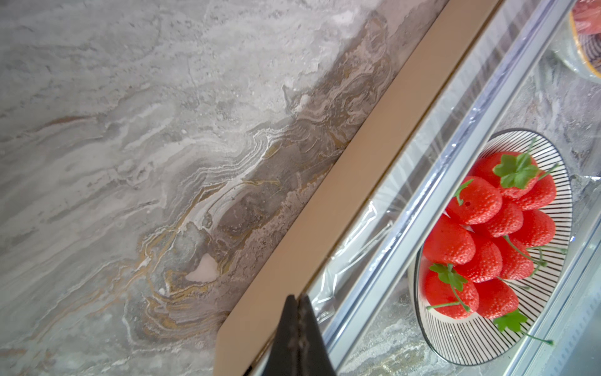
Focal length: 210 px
Question: how far is the plate at pixel (468, 342) off the gripper centerline, left or right, in cm? A rough figure will do.
Answer: To line the gripper up with the plate at pixel (468, 342), it needs to move 17 centimetres right.

Question: Determine the vertical component, in the gripper camera image, of the plate at pixel (468, 342)'s offset from the gripper's pointing line. Use cm. A rough figure will do.
Answer: The vertical component of the plate at pixel (468, 342)'s offset from the gripper axis, in the wrist image, is 13 centimetres down.

